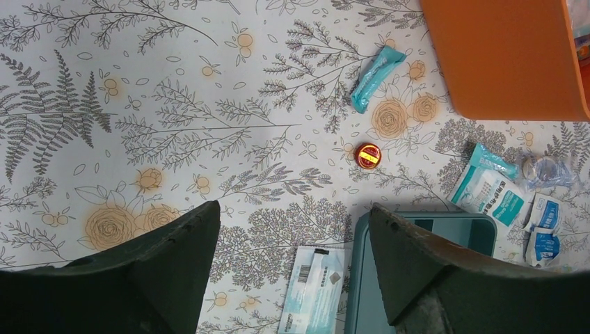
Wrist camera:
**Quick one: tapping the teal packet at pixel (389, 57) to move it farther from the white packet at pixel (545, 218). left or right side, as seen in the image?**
right

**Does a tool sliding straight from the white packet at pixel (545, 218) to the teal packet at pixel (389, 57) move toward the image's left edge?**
yes

